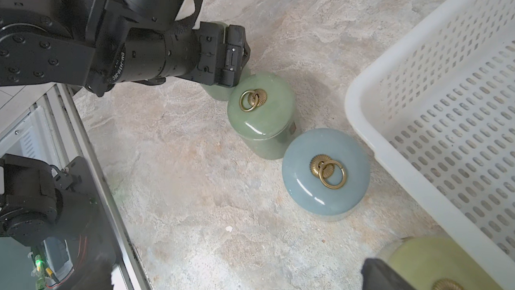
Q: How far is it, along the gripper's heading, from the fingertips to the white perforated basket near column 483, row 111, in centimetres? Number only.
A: 21.2
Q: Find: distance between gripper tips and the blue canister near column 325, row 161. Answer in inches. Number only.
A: 6.8
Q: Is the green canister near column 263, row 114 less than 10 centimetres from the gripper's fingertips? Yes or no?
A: no
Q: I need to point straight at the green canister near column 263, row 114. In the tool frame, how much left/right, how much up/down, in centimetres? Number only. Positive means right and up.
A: [2.9, -4.0]
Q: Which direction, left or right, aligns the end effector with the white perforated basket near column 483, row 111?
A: right
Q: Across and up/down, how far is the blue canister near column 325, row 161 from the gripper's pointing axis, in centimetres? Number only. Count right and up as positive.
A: [8.3, -5.7]
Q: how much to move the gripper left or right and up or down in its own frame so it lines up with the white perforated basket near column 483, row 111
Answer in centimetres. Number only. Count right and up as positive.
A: [28.3, -4.0]
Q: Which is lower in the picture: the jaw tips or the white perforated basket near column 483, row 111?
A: the jaw tips
